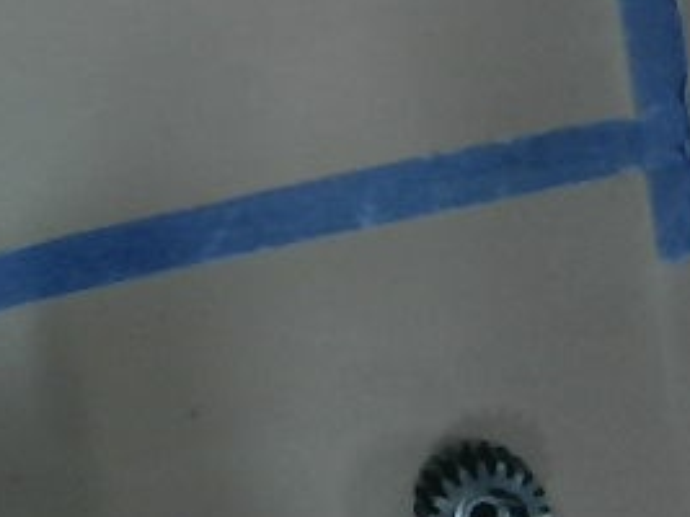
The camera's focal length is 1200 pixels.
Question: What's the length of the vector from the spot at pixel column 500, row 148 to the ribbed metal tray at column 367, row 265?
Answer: I can't tell, because I don't see any ribbed metal tray.

Question: Check whether the camera can see a small black bearing gear.
Answer: Yes

